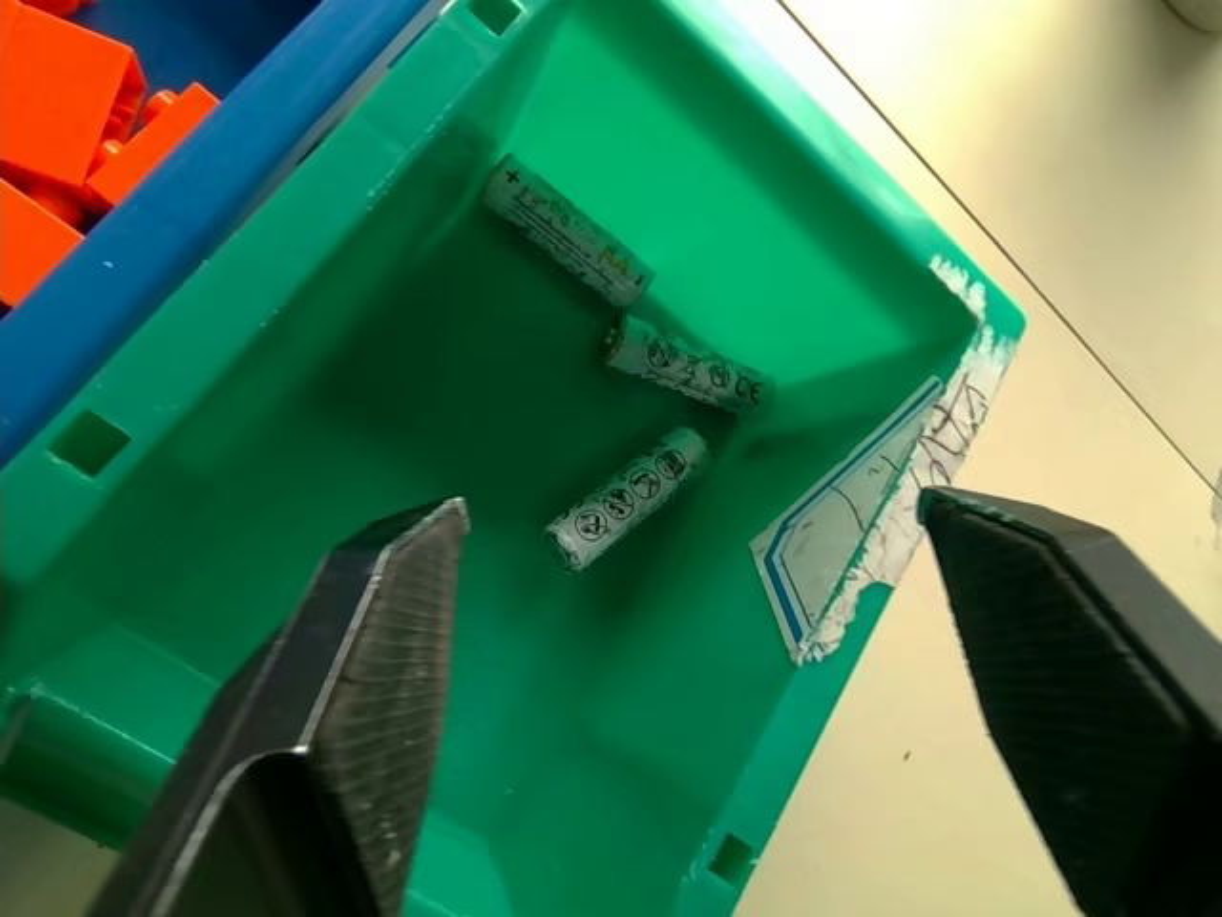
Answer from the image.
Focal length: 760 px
Q1. How wide is the battery at <631, 497>, so I know how far to open the claw?
A1. roughly 0.5 inches

Q2. So how far away from us is the battery at <631, 497> in this picture?
A2. roughly 7.9 inches

Q3. Need depth of the green bin at <375, 354> from the camera.
A3. roughly 7.4 inches

